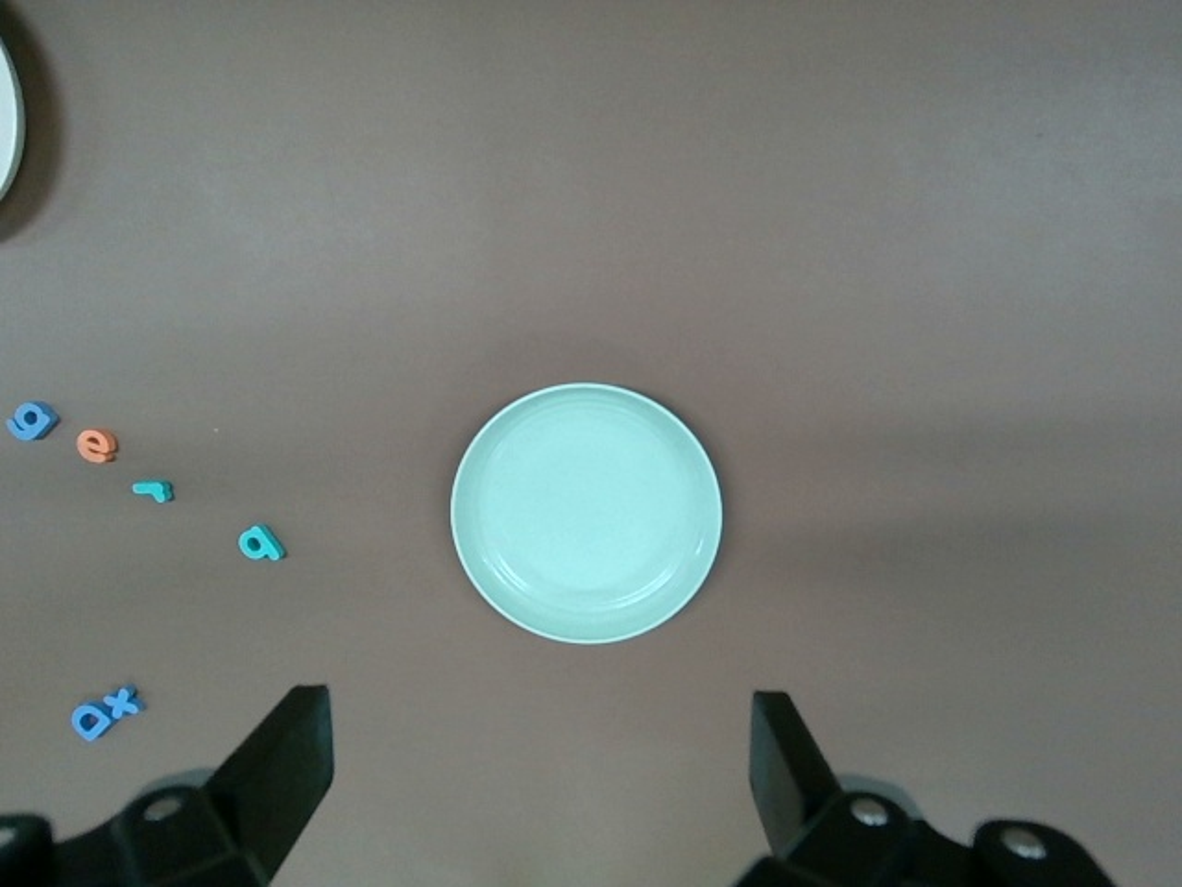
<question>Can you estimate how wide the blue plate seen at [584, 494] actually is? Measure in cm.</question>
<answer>19.7</answer>
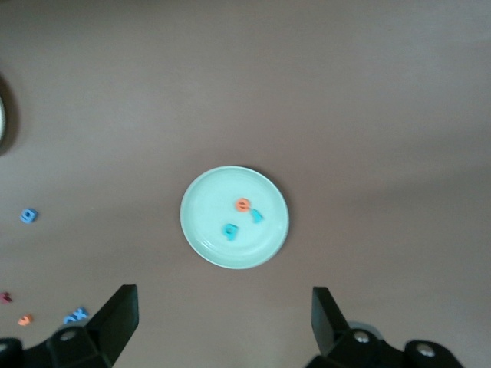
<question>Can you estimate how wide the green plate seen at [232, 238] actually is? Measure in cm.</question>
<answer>19.8</answer>
